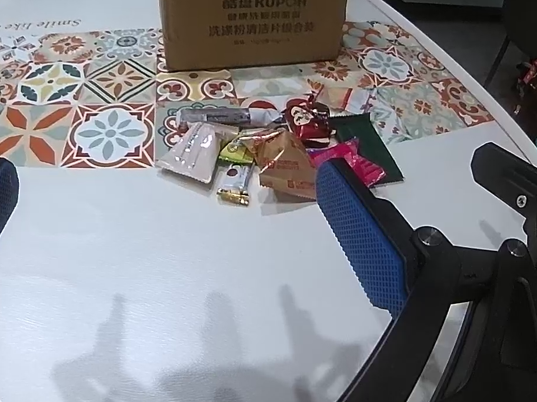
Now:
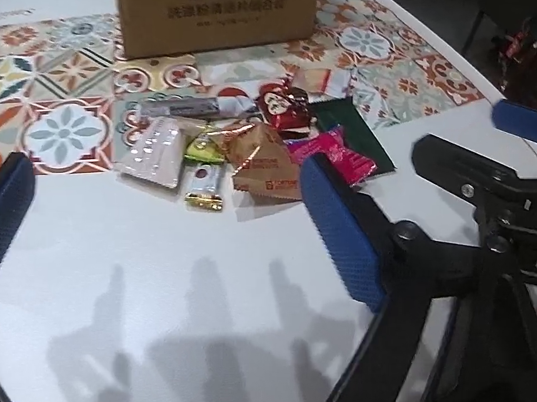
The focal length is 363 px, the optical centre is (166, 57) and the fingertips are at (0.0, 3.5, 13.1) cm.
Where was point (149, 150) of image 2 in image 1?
[188, 150]
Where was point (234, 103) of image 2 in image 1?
[264, 114]
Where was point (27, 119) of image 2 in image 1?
[76, 119]
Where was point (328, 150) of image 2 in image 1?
[343, 157]
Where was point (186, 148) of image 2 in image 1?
[220, 151]
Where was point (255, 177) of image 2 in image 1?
[279, 176]
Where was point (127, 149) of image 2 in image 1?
[167, 149]
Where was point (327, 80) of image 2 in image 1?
[348, 97]
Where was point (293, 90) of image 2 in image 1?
[316, 105]
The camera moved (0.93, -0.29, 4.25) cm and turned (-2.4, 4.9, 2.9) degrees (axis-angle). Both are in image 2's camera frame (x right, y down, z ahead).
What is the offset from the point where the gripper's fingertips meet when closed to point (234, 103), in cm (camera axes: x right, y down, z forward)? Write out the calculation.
In image 1: (264, 114)
Lens distortion: too large to triangulate
Depth ≈ 31.7 cm
Right of the camera ≈ 6.1 cm
Down from the camera ≈ 4.0 cm
Offset = (right, down, depth) - fingertips = (6.1, 4.0, 31.7) - (0.0, 3.5, 13.1) = (6.1, 0.5, 18.6) cm
Would the fingertips close on that exact spot? no
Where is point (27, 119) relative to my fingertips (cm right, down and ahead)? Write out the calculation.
In image 1: (76, 119)
Lens distortion: too large to triangulate
Depth ≈ 33.2 cm
Right of the camera ≈ -13.6 cm
Down from the camera ≈ 6.0 cm
Offset = (right, down, depth) - fingertips = (-13.6, 6.0, 33.2) - (0.0, 3.5, 13.1) = (-13.6, 2.5, 20.1) cm
Would the fingertips close on that exact spot? no
